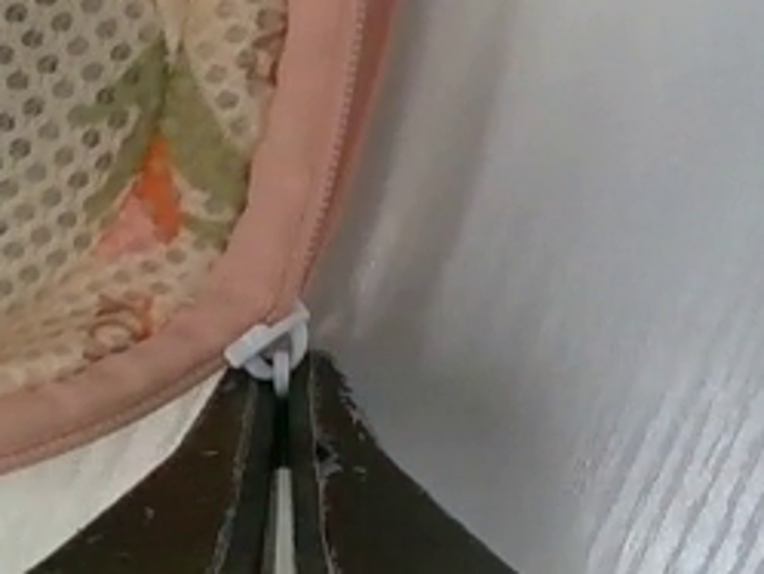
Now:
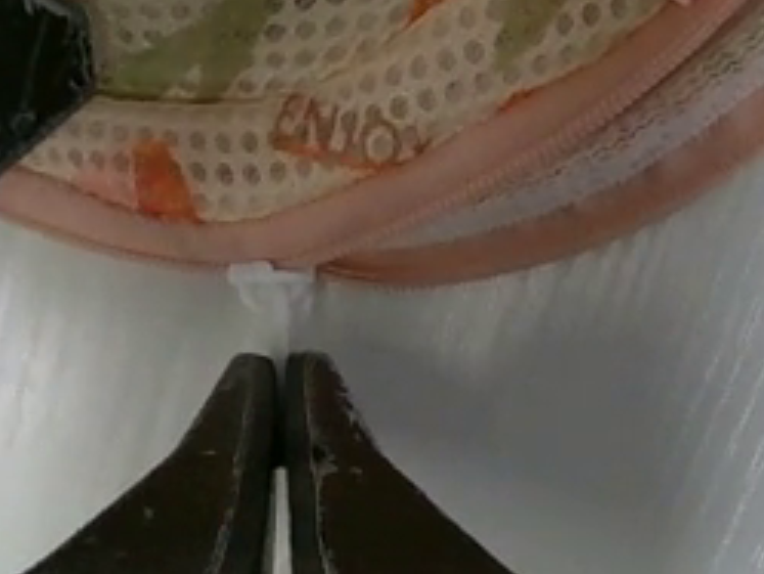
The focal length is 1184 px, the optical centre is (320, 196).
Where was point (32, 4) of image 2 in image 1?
moved
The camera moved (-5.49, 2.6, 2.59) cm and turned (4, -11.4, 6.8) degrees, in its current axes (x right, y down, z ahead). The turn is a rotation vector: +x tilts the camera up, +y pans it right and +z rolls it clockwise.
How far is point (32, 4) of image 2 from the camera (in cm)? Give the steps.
Same point in image 1: it moved, so can't triangulate
Depth by eye ≈ 12.6 cm
